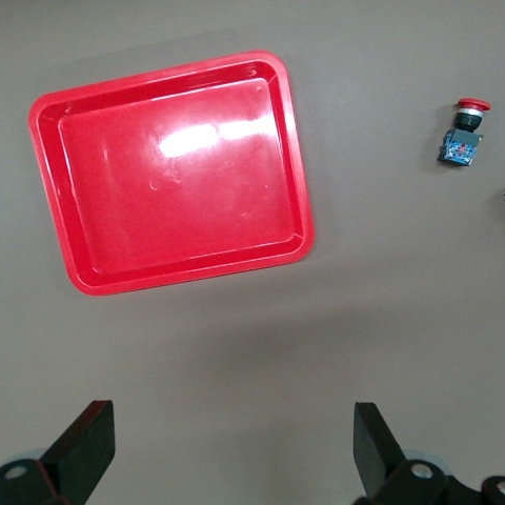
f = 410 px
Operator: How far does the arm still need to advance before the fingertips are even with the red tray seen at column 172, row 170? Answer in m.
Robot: About 0.390 m along the axis.
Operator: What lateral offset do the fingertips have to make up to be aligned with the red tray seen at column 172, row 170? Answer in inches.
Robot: About 4.3 in left, I think.
